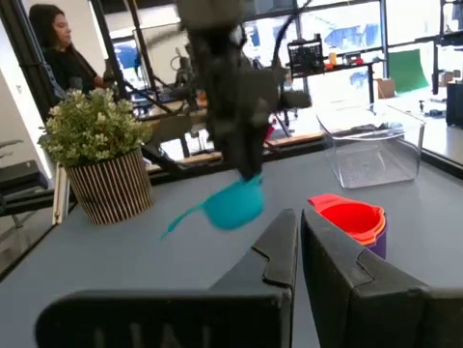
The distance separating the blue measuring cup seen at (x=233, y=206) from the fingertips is 234 mm.
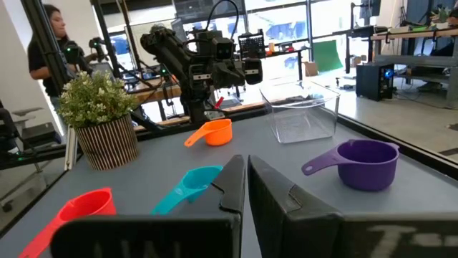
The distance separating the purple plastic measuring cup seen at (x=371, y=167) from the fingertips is 312 mm.
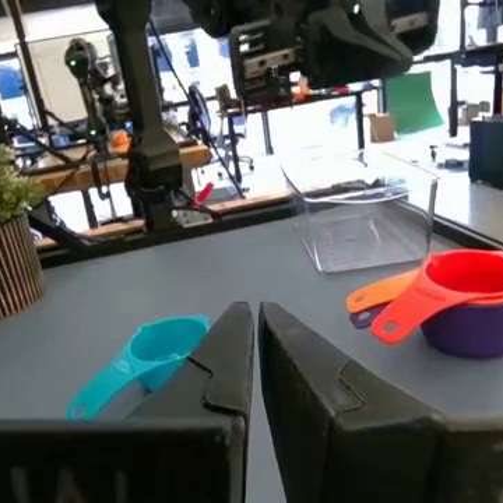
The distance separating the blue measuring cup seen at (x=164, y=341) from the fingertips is 298 mm.
